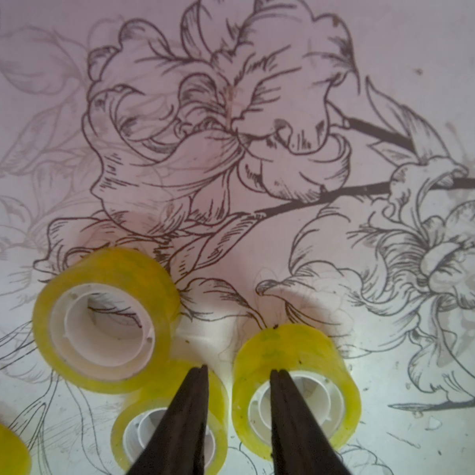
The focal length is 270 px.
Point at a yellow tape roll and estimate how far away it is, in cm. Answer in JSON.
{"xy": [103, 345], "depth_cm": 10.1}
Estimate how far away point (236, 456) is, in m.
0.12
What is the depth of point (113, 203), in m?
0.09
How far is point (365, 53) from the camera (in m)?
0.08
